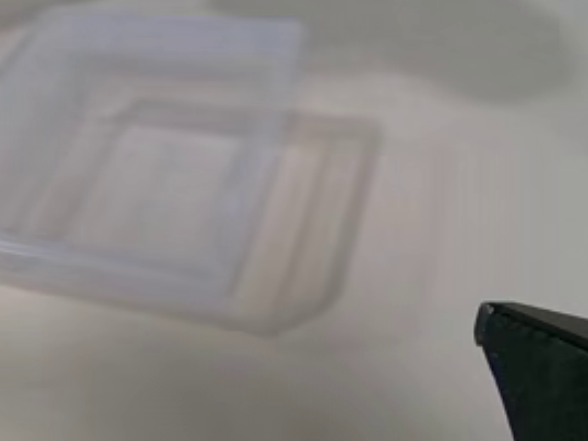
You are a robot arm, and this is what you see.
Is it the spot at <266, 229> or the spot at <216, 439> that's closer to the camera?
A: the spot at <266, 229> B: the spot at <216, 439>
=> B: the spot at <216, 439>
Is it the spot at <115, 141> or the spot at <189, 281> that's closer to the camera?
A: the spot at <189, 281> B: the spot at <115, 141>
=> A: the spot at <189, 281>
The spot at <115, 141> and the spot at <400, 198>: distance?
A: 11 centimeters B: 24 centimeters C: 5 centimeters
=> A: 11 centimeters
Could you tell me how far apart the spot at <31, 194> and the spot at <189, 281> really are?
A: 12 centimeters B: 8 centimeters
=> B: 8 centimeters
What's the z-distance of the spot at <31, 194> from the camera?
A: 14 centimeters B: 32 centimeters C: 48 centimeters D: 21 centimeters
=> B: 32 centimeters
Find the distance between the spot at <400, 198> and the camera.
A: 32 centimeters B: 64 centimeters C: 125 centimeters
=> A: 32 centimeters
